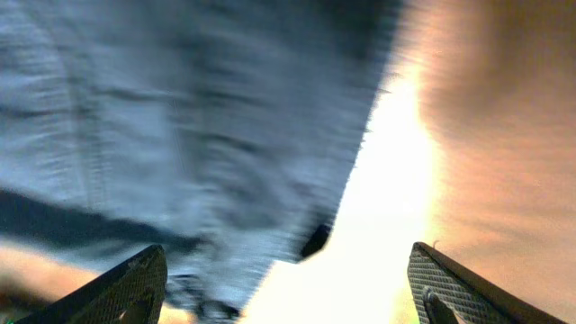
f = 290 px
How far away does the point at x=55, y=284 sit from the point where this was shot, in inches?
13.5 inches
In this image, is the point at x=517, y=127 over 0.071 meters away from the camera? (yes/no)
Yes
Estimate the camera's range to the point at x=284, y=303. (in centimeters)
22.4 centimeters
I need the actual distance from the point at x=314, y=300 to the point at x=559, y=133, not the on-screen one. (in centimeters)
17.2 centimeters
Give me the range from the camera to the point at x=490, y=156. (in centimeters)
11.0 centimeters
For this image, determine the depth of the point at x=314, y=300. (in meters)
0.210 meters
